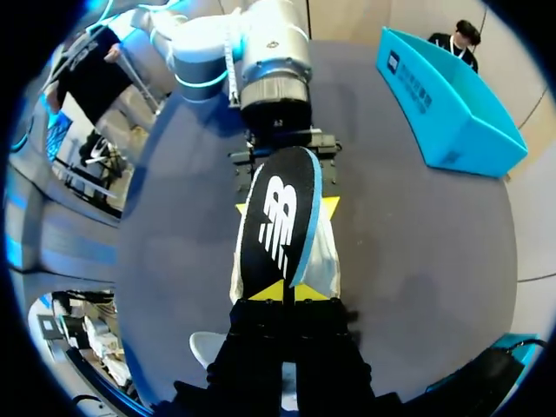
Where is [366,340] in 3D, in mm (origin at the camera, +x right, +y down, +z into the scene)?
(103, 171, 188)

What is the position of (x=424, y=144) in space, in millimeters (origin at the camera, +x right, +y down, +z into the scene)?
(244, -125, 249)

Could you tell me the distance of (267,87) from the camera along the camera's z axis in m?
0.122

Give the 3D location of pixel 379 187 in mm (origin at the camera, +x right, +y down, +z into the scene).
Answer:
(134, -40, 251)

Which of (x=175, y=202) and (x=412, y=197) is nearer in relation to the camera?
(x=412, y=197)

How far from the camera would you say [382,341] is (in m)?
0.184

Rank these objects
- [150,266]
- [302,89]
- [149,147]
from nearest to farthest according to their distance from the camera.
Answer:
1. [302,89]
2. [150,266]
3. [149,147]

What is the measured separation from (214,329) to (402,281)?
0.910ft

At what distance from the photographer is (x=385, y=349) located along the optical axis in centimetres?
17.9

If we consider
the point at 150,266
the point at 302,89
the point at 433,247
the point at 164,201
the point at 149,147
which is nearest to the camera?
the point at 302,89

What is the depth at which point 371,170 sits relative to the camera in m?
0.260

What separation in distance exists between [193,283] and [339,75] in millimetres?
535

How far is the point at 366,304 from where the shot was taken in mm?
205

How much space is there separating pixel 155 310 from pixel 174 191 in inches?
8.75

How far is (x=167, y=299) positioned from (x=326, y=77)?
1.848ft

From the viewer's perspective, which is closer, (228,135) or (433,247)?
(433,247)

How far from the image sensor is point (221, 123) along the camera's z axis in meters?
0.324

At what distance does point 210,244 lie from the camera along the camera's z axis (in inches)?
9.87

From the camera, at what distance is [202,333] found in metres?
0.207

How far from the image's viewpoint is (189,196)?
279mm

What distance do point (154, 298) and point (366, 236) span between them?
0.363 meters

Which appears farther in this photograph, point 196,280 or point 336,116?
point 336,116

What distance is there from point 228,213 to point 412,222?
0.277 meters
